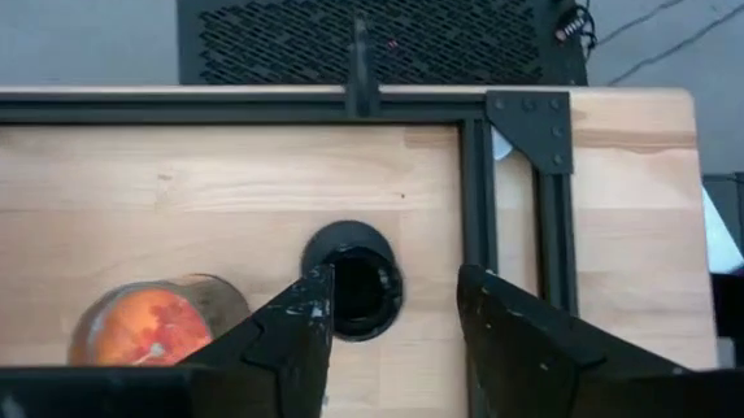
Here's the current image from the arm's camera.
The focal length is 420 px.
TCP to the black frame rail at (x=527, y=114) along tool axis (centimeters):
20.9
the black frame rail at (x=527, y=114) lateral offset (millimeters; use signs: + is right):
+114
